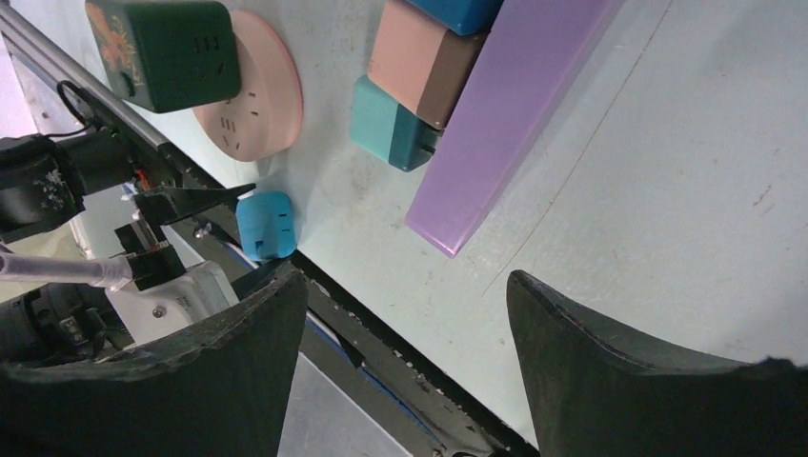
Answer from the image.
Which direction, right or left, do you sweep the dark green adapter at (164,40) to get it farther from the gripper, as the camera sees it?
left
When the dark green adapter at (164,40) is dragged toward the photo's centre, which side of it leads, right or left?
right
